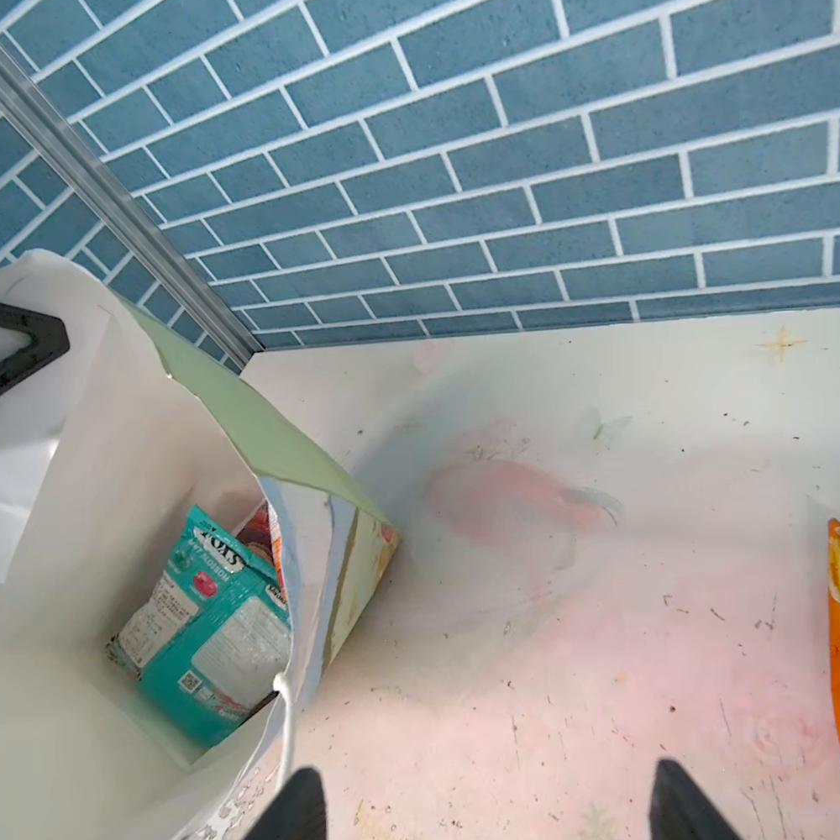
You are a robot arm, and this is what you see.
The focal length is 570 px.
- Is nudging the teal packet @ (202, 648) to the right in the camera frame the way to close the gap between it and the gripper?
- yes
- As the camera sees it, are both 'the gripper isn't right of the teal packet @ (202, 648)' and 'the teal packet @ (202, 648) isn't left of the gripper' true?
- no
